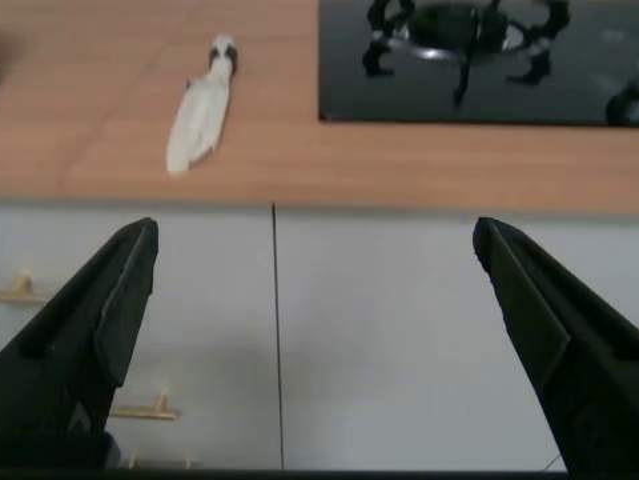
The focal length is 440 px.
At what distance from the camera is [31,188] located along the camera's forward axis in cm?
28.3

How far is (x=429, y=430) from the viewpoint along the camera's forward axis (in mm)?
613

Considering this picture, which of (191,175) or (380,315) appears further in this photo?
(380,315)

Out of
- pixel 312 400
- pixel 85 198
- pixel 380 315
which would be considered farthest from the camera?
pixel 312 400

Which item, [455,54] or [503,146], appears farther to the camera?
[455,54]

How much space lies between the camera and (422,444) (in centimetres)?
65.3

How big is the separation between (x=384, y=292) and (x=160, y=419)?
0.376 metres

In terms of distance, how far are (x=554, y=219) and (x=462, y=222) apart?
6.6cm

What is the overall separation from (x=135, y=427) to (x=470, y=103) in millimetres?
597

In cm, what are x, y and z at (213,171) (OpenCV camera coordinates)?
(-7.5, -4.8, 30.0)

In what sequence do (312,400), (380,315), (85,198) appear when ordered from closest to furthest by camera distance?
1. (85,198)
2. (380,315)
3. (312,400)

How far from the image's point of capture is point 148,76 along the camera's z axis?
1.378 ft

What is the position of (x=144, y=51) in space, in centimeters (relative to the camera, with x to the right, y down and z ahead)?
(-19.9, -21.4, 47.7)

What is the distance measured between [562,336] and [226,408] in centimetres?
53.6

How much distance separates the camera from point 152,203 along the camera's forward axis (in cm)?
30.6

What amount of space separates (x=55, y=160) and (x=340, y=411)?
0.444 meters

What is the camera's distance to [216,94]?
36.9 cm

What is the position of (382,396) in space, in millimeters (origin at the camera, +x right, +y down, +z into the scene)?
(75, 191, 537)

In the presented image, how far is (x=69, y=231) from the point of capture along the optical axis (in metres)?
0.328

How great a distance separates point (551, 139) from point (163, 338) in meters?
0.400

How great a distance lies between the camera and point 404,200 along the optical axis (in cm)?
30.0

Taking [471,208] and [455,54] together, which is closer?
[471,208]

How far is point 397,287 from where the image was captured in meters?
0.376
